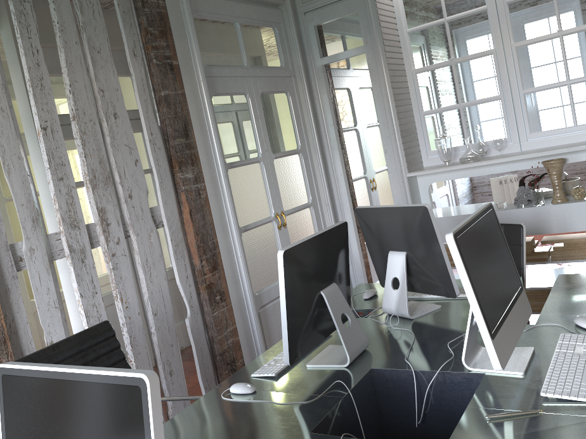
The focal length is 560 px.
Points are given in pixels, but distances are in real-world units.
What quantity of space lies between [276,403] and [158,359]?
1.20m

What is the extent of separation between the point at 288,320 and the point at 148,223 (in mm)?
1256

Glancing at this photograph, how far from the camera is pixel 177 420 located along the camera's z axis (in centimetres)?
192

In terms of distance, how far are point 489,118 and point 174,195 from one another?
236 cm

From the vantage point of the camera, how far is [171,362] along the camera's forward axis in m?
2.96

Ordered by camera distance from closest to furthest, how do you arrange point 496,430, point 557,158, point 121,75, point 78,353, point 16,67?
1. point 496,430
2. point 78,353
3. point 557,158
4. point 16,67
5. point 121,75

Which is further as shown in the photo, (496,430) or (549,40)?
(549,40)

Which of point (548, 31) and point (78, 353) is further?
point (548, 31)

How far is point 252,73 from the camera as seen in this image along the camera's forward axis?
149 inches

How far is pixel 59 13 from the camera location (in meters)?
2.59

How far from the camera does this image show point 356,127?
197 inches

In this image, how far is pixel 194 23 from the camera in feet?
11.1

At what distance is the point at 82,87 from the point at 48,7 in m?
1.95

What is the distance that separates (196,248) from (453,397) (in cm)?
171

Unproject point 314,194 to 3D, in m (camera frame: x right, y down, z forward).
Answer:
(0.16, -0.19, 4.29)

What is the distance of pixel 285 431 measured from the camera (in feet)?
5.54

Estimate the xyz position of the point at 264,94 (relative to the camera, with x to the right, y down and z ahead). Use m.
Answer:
(-0.20, -0.88, 3.91)

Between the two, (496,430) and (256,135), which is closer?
(496,430)

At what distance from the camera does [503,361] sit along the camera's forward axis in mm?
1624

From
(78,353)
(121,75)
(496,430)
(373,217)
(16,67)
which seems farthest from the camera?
(121,75)

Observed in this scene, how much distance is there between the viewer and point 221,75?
3.50 m

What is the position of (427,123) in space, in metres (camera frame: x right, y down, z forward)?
(1.04, -0.74, 4.28)

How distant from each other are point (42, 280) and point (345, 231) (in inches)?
51.1
